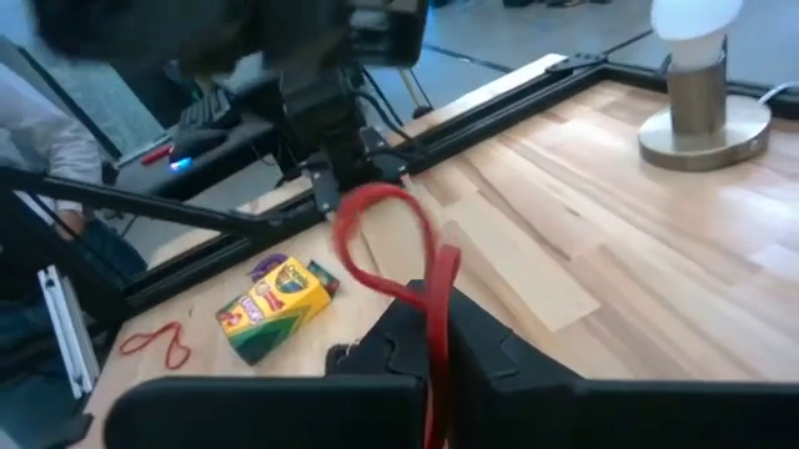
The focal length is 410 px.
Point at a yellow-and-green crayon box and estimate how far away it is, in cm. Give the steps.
Pixel: (287, 297)
Endpoints: (230, 342), (314, 277)
Apparent span = √((314 - 230)² + (342 - 277)²) = 106 px
Actual span ≈ 9.5 cm
Distance from the camera = focal length × actual span / apparent span = 410 × 9.5 / 106 = 36.7 cm
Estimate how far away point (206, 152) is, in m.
0.816
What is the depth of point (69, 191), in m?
0.437
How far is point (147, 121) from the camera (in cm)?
371.4
